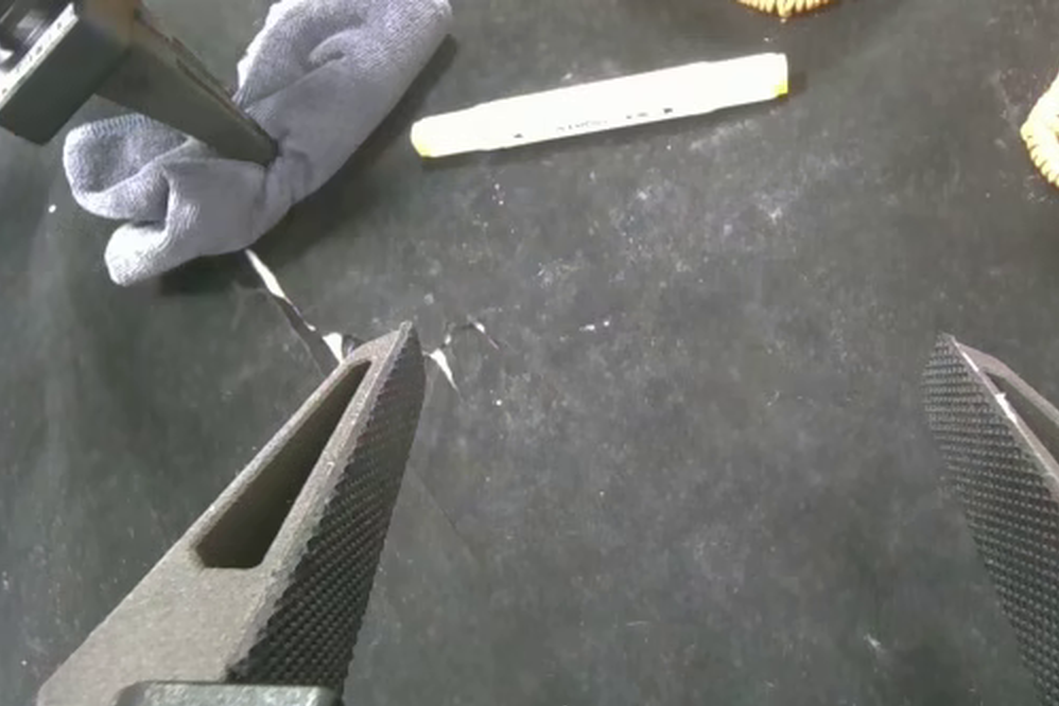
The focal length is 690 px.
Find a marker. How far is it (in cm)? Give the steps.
Position in the image: (593, 107)
Edge pixels: (411, 139), (787, 73)
Size in the image = sqrt((787 - 411)**2 + (139 - 73)**2) = 382 px
True size ~ 15.4 cm
Distance = focal length * true size / size in the image = 690 * 15.4 / 382 = 27.8 cm
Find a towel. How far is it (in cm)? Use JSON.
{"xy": [325, 102], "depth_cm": 29.4}
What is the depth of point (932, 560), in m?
0.186
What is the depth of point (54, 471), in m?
0.277
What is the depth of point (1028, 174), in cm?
22.3
